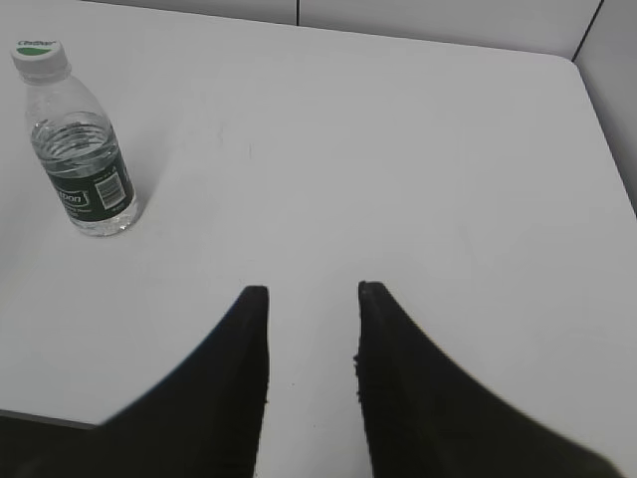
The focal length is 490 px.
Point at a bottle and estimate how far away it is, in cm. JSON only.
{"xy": [85, 169], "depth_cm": 36.5}
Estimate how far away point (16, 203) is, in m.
0.447
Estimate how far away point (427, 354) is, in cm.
8.5
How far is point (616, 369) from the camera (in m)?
0.381
